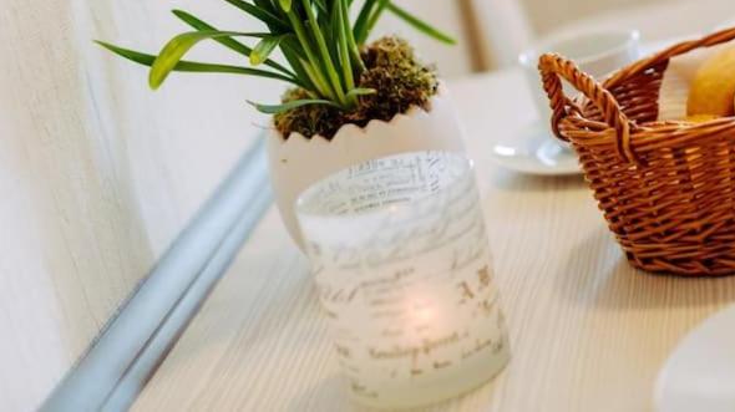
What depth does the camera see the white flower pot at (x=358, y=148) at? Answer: 1.35 metres
